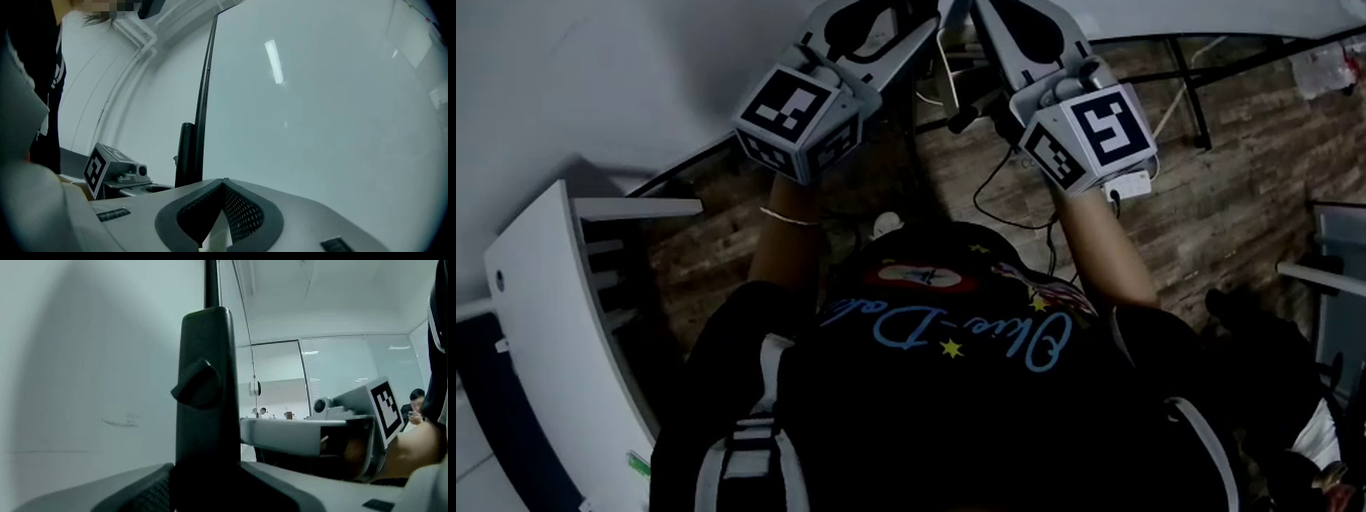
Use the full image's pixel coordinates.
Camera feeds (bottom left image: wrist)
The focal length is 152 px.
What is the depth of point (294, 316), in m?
2.315
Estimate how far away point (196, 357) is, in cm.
10.4
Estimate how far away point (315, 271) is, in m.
1.842
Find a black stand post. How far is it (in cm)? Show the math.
Location: (207, 396)
Opposite edges: (177, 413), (238, 413)
Span in pixels = 238 − 177 = 61 px
Physical span ≈ 4.1 cm
Depth = focal length × physical span ÷ span in pixels = 152 × 4.1 ÷ 61 = 10.2 cm
